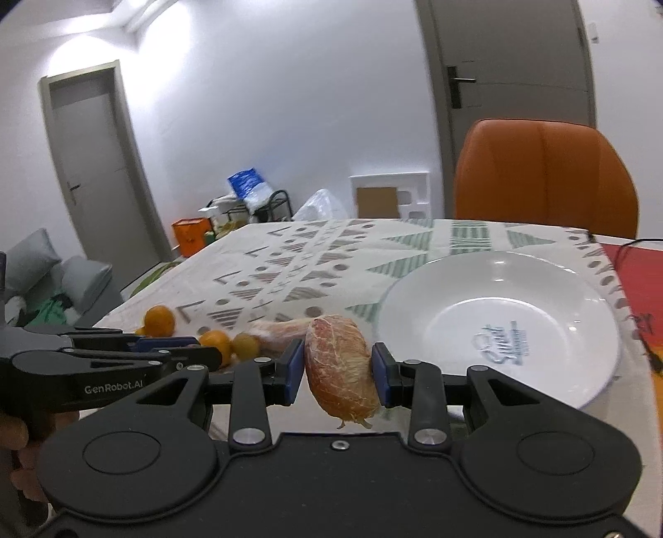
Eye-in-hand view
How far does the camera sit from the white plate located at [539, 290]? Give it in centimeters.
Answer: Approximately 25.8cm.
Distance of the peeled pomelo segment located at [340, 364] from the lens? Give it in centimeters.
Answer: Approximately 12.1cm.
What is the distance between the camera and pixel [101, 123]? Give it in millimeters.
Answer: Approximately 1889mm.
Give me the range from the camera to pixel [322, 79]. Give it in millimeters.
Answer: Approximately 1532mm.
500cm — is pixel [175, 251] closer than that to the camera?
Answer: Yes.
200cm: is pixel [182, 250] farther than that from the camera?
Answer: Yes.
